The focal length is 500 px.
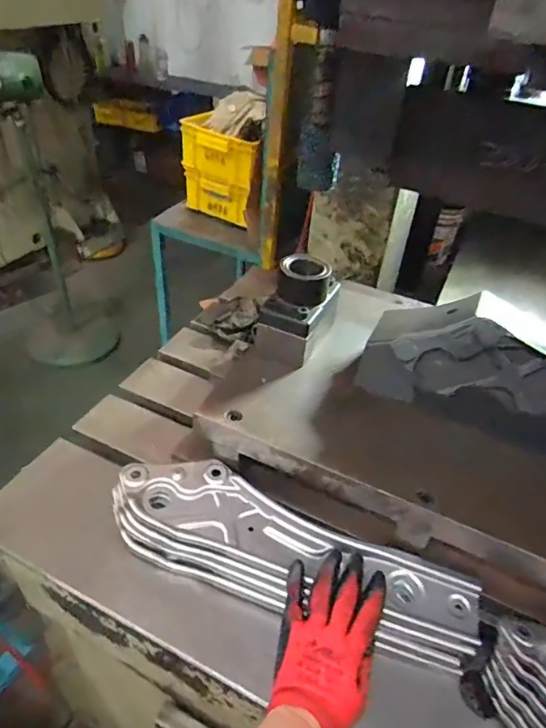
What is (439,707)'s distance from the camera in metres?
0.55

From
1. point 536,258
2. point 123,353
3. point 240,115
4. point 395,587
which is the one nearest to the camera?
point 395,587

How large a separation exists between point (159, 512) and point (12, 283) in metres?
2.14

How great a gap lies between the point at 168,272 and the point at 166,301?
121mm

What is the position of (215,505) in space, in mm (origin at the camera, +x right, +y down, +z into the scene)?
(-71, 174, 619)

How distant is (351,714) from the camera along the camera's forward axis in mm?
476

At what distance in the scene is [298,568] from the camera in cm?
54.0

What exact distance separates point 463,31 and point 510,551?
2.084ft

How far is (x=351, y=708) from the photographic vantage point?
0.48 m

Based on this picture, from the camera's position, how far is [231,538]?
589 millimetres

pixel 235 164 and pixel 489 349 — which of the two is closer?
pixel 489 349

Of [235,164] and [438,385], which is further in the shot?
[235,164]

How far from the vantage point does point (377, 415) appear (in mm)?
683

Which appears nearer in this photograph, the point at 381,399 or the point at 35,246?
the point at 381,399

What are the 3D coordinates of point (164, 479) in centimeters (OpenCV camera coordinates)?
(-13.6, 14.5, 63.1)

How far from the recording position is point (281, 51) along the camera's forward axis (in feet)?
3.57

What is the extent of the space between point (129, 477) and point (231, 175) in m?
1.17

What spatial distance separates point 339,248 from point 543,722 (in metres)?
0.84

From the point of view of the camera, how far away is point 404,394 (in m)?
0.66

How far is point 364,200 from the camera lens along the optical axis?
974 millimetres

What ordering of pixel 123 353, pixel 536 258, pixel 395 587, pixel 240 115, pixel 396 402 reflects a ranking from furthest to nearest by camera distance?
pixel 123 353
pixel 240 115
pixel 536 258
pixel 396 402
pixel 395 587

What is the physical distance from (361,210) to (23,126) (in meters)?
1.49

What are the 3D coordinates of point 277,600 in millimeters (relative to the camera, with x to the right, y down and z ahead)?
(5, 264, 561)
